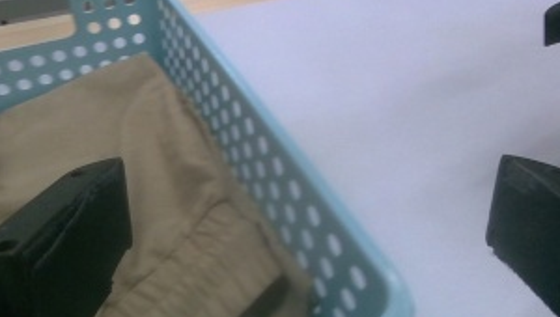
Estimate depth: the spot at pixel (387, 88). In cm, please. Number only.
35.3
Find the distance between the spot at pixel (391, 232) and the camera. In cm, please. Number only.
24.9
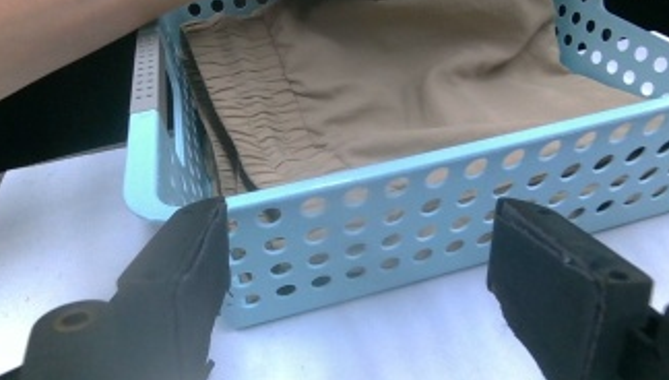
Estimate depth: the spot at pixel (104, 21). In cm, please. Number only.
22.7
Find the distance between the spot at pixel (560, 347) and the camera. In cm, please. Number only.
7.7
